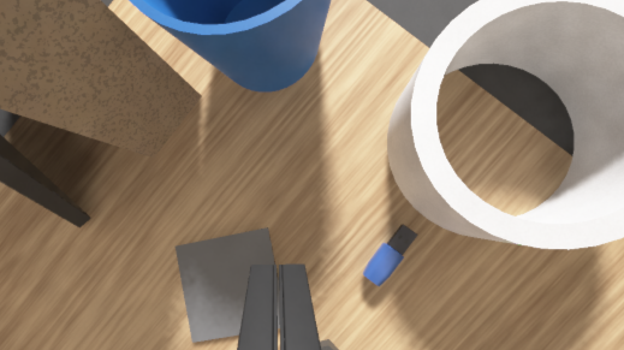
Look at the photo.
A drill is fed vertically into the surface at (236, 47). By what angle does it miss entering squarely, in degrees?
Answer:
81
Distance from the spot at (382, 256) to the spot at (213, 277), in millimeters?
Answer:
85
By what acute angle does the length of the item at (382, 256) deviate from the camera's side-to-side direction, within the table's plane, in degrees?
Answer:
54
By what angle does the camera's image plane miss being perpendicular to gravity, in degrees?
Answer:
7
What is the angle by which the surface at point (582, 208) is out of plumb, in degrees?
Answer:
0
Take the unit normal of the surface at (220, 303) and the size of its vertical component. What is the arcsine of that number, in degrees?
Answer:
90
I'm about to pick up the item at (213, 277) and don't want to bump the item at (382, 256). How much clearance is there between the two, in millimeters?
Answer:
42
